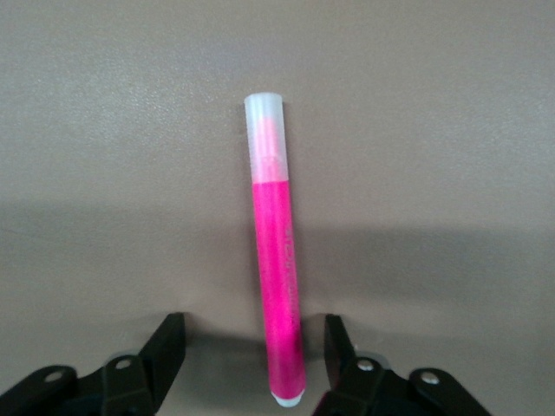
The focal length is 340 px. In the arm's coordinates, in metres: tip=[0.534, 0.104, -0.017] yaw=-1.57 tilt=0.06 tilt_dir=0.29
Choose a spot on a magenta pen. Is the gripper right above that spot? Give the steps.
Magenta pen: pixel (263, 106)
Where the gripper would land: (257, 331)
Gap right in the image ≈ 0.005 m
Gap up in the image ≈ 0.102 m
Image right, in the arm's axes = (cos(yaw), sin(yaw)) = (cos(-1.57), sin(-1.57)) = (0.001, -1.000)
Image up, in the arm's axes = (-sin(yaw), cos(yaw)) = (1.000, 0.001)
Move = gap right × image right + gap up × image up = 0.005 × (0.001, -1.000) + 0.102 × (1.000, 0.001) = (0.102, -0.005) m
Target = tip + move = (0.534, 0.104) + (0.102, -0.005) = (0.636, 0.099) m
Length of the move = √(0.102² + (-0.005)²) = 0.102 m
Lined up (within 0.02 m)? 0.102 ≥ 0.02, so no
